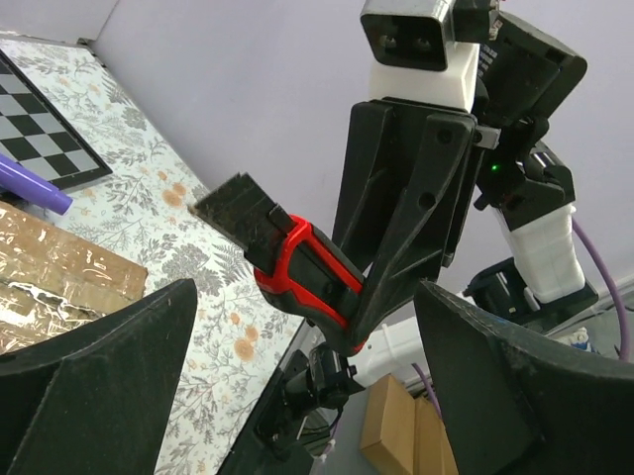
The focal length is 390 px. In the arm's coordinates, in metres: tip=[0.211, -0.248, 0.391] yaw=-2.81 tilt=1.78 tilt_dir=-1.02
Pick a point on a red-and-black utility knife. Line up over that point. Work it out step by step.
Red-and-black utility knife: at (304, 276)
Going straight down, the gripper lands at: (305, 287)
Gap right in the picture ≈ -0.003 m
Gap up in the picture ≈ 0.003 m
Picture right, in the arm's axes = (cos(yaw), sin(yaw)) = (cos(-2.81), sin(-2.81)) = (-0.946, -0.326)
Picture up, in the arm's axes = (-sin(yaw), cos(yaw)) = (0.326, -0.946)
Move = gap right × picture right + gap up × picture up = -0.003 × (-0.946, -0.326) + 0.003 × (0.326, -0.946) = (0.004, -0.002) m
Goal = tip + move = (0.211, -0.248) + (0.004, -0.002) = (0.215, -0.250) m
Length of the move = √(0.004² + (-0.002)²) = 0.004 m
Lined up before moving (within 0.02 m)? 0.004 < 0.02, so yes
